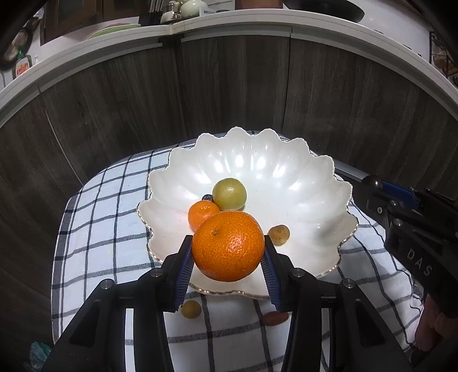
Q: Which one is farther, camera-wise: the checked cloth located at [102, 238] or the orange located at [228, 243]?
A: The checked cloth sits farther back.
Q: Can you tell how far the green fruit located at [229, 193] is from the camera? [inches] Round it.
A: I'd estimate 9 in.
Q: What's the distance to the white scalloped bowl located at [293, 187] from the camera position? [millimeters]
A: It's roughly 285 mm from the lens.
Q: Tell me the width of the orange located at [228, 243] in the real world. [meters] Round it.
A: About 0.04 m, judging by the image.
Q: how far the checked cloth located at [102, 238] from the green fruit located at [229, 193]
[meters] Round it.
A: ~0.23 m
